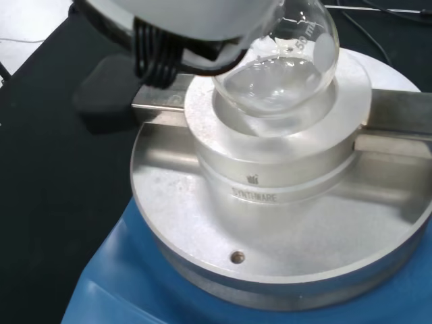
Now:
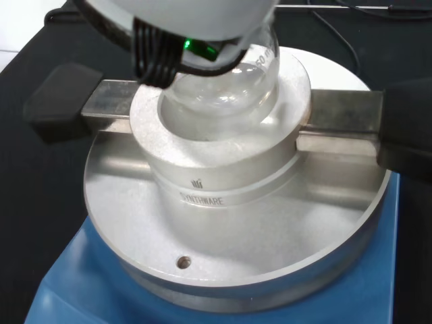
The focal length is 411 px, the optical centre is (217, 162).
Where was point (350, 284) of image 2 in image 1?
[398, 287]
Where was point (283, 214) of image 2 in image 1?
[338, 213]
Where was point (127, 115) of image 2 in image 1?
[181, 107]
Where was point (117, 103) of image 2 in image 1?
[169, 96]
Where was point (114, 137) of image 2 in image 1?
[160, 130]
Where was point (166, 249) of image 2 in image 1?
[218, 243]
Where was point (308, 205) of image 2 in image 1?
[363, 206]
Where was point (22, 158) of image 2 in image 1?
[50, 147]
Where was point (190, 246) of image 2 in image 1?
[242, 241]
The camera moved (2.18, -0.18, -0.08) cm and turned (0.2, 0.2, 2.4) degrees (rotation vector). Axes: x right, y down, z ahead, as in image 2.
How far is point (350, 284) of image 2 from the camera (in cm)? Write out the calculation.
Match in image 1: (398, 287)
Lens distortion: small
Corrected for the turn = (398, 287) rotated by (-0.2, -0.2, -2.4) degrees = (402, 281)
Disparity in x = 402 - 350 = 52 px
Pixels from centre = 402 - 217 = 185 px
Depth = (focal length * move right - pixels from centre * move ahead) / disparity = (411 * 2.18 - 185 * (-0.08)) / 52 = (895.98 - (-14.8)) / 52 = 910.78 / 52 = 17.5 cm
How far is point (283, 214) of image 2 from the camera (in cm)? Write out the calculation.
Match in image 1: (338, 213)
Lens distortion: small
Corrected for the turn = (338, 213) rotated by (-0.2, -0.2, -2.4) degrees = (339, 209)
Disparity in x = 339 - 283 = 56 px
Pixels from centre = 339 - 217 = 122 px
Depth = (focal length * move right - pixels from centre * move ahead) / disparity = (411 * 2.18 - 122 * (-0.08)) / 56 = (895.98 - (-9.76)) / 56 = 905.74 / 56 = 16.2 cm
